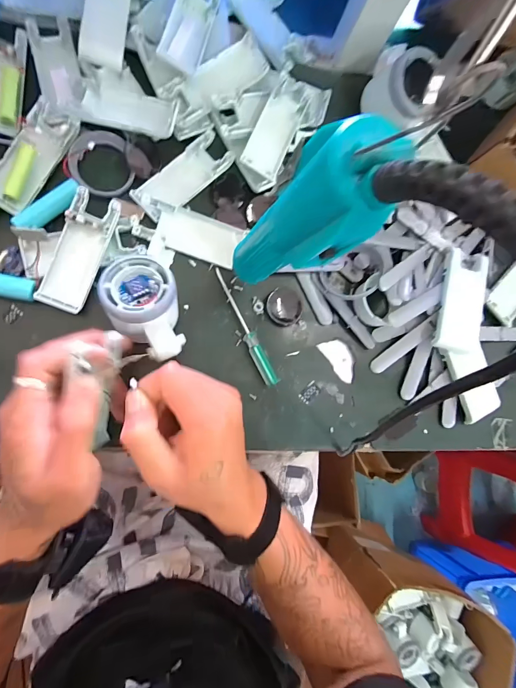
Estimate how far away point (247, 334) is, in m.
0.308
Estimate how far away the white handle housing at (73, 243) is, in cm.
28.8
